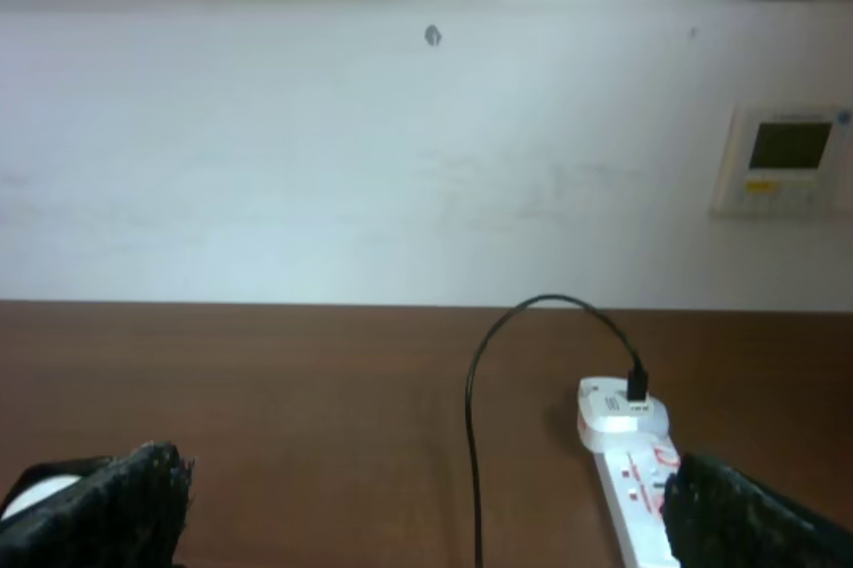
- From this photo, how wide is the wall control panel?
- 138 mm.
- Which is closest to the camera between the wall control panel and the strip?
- The strip.
